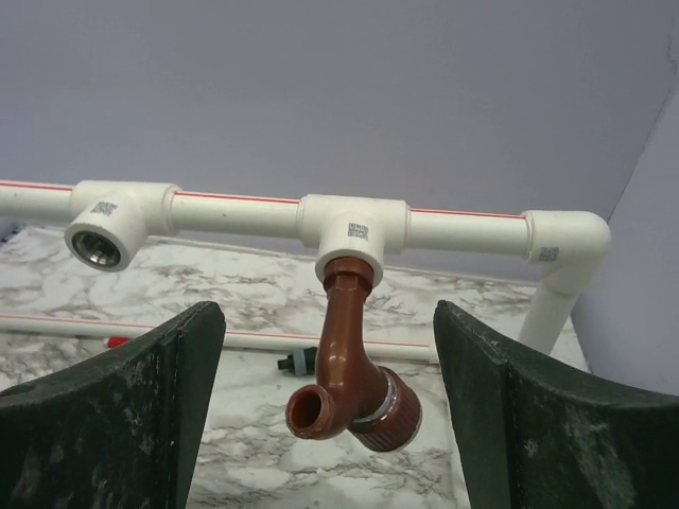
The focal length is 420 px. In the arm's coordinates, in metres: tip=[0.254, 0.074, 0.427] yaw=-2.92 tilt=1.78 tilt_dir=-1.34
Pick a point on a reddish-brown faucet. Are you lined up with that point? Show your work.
Reddish-brown faucet: pixel (359, 397)
Going straight down, the gripper lands at: (327, 381)
Error right in the picture ≈ 0.014 m
Error up in the picture ≈ -0.003 m
Picture right, in the arm's axes = (cos(yaw), sin(yaw)) = (cos(-2.92), sin(-2.92)) = (-0.976, -0.220)
Picture up, in the arm's axes = (-sin(yaw), cos(yaw)) = (0.220, -0.976)
Move = error right * picture right + error up * picture up = 0.014 * (-0.976, -0.220) + (-0.003) * (0.220, -0.976) = (-0.014, 0.000) m
Target = tip + move = (0.254, 0.074) + (-0.014, 0.000) = (0.240, 0.074) m
Length of the move = sqrt((-0.014)^2 + 0.000^2) = 0.014 m
Lined up (within 0.02 m)? 0.014 < 0.02, so yes
